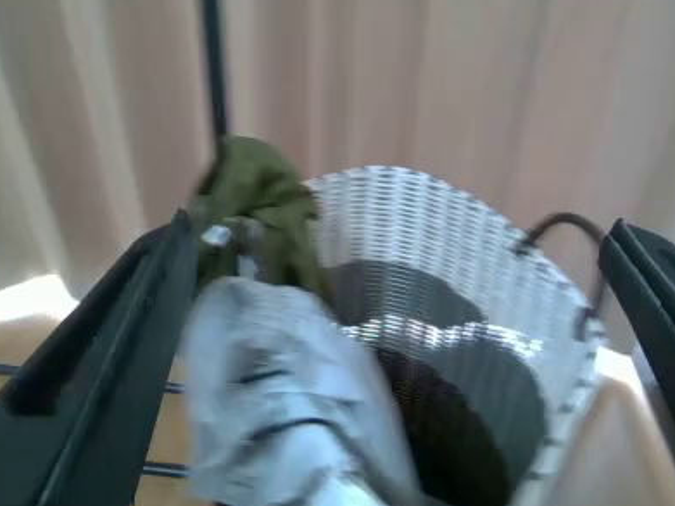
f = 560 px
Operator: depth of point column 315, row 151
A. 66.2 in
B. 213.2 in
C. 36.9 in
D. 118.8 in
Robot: C
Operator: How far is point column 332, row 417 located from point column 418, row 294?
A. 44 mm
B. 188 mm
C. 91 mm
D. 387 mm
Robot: D
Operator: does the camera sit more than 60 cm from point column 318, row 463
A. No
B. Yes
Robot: A
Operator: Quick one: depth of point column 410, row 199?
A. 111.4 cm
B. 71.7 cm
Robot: B
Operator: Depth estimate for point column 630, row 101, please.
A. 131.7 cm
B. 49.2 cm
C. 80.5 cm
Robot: C
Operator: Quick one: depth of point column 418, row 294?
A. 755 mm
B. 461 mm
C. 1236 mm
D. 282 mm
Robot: A
